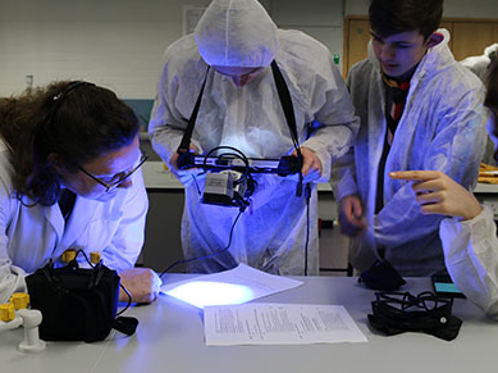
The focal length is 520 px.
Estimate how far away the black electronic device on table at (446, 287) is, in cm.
149.7
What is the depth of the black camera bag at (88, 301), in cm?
115.2
